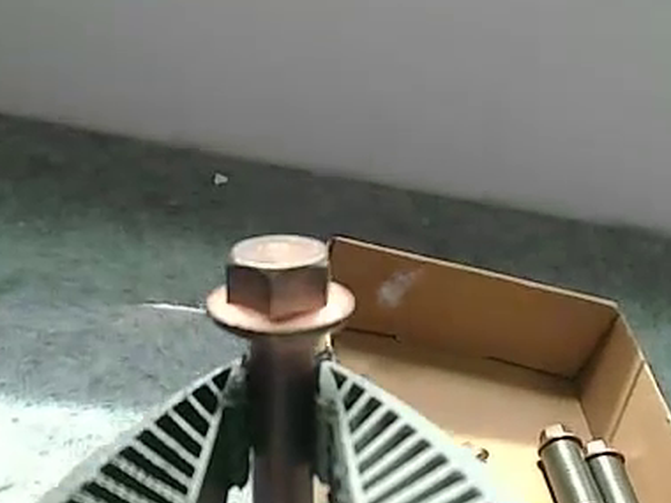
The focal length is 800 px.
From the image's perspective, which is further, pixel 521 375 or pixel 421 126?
pixel 421 126

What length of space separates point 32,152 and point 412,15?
9.33 inches

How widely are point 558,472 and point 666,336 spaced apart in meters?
0.184

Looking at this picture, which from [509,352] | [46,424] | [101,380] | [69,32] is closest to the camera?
[46,424]

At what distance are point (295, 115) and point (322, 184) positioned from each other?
48mm

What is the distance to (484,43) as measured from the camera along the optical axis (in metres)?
0.494

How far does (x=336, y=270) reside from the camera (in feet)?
1.264

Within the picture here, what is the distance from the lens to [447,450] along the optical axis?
0.104 meters

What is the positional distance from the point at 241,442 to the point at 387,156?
1.408 ft

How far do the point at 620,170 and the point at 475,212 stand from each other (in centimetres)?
10.8

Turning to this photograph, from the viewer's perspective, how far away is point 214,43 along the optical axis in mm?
472

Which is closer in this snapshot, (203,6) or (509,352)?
(509,352)

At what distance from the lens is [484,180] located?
22.02 inches

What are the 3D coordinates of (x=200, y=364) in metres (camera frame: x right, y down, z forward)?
(-0.062, 0.052, 0.363)

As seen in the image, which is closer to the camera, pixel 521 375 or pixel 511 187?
pixel 521 375

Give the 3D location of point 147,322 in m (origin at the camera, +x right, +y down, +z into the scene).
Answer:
(-0.089, 0.034, 0.375)

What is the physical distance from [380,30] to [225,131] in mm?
116

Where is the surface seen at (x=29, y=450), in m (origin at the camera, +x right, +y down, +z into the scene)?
(-0.117, 0.076, 0.300)

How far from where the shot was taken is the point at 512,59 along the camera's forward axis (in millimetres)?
504

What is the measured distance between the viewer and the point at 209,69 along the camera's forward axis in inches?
18.99

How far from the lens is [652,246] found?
0.587 m

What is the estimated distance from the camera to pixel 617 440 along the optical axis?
0.380 m

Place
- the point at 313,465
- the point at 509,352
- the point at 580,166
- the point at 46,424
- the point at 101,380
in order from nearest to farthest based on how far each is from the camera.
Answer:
the point at 313,465 → the point at 46,424 → the point at 101,380 → the point at 509,352 → the point at 580,166
